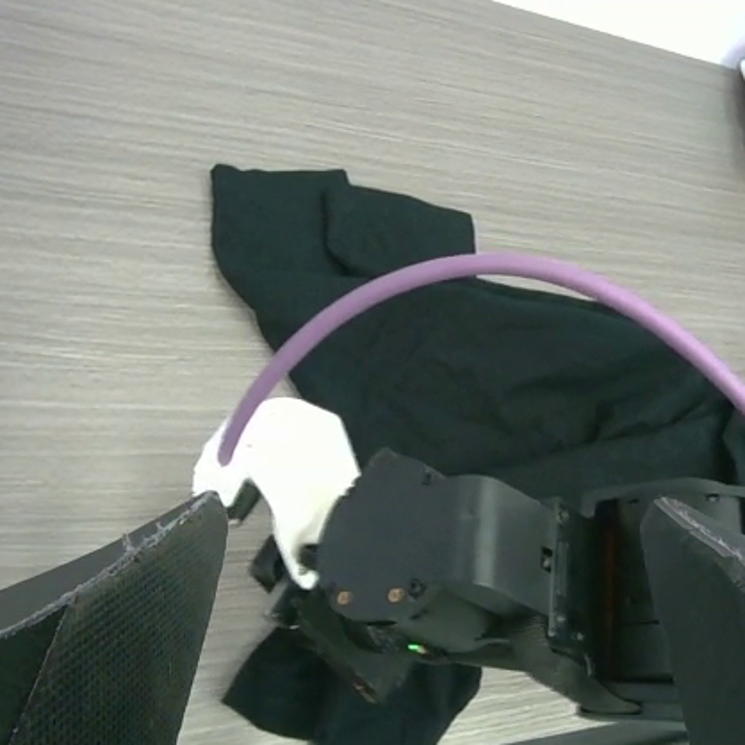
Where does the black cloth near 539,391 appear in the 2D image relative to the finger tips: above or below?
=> above
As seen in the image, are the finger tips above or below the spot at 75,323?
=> below
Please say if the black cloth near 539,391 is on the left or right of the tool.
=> right
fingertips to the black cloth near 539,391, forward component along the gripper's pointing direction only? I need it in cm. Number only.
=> 28.7
